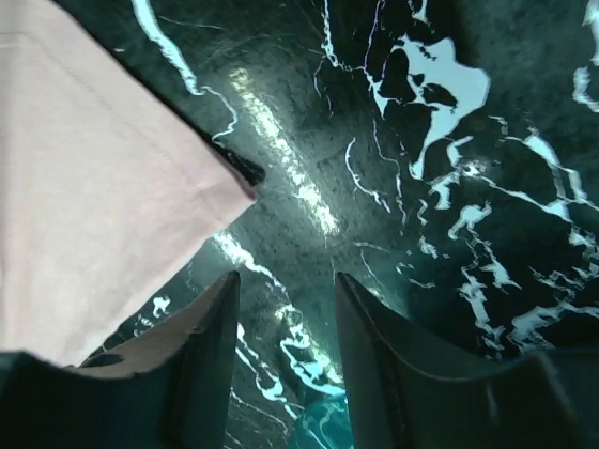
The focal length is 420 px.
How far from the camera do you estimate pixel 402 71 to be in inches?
6.18

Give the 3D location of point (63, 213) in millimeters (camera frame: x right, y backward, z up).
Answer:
(-131, -229, 6)

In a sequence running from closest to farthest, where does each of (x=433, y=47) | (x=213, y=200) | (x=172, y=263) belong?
1. (x=433, y=47)
2. (x=213, y=200)
3. (x=172, y=263)

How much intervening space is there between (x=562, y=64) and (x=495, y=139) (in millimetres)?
33

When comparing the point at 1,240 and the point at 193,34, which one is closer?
the point at 193,34

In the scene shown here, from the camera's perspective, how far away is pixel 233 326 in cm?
13.8

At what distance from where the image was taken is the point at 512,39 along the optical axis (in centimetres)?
14.5

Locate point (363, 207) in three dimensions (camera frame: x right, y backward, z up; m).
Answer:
(0.030, -0.197, 0.008)

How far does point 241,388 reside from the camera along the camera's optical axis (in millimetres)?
312

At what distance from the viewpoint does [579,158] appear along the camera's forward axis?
166 mm

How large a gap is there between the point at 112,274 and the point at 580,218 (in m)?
0.249

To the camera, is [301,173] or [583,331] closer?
[301,173]

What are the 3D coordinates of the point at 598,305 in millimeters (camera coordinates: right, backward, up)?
(149, -209, -40)

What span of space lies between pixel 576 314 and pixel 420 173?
0.387 ft

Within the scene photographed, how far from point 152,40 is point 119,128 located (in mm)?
47

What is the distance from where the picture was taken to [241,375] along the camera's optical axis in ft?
0.990

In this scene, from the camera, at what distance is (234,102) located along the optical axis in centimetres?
17.5

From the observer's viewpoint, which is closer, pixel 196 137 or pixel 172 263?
pixel 196 137

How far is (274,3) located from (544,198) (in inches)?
5.34

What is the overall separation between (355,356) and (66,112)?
17.0cm

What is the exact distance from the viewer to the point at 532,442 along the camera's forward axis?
0.037 m

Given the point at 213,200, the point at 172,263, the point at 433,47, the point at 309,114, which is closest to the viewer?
the point at 433,47

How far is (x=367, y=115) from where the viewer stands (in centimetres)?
17.0
